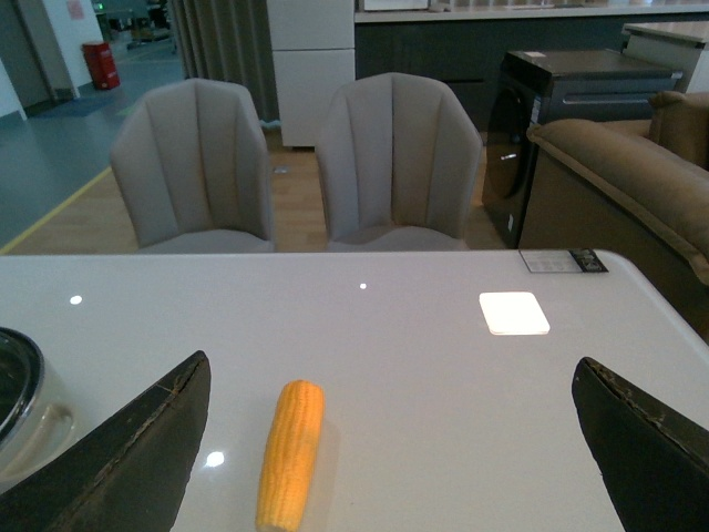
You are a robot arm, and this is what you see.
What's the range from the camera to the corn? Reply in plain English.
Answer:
Looking through the camera, the corn is about 413 mm away.
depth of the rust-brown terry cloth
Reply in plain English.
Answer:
This photo doesn't show any rust-brown terry cloth.
